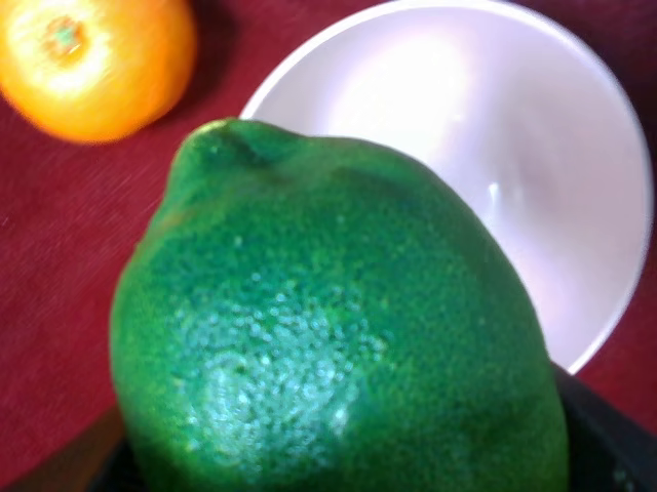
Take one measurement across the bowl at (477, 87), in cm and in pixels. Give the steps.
True size ≈ 13.4 cm
Edges: (339, 22), (644, 261)
Apparent size = √((644 − 339)² + (261 − 22)²) = 387 px
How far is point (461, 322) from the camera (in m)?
0.07
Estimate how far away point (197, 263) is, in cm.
7.3
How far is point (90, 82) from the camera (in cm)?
23.2
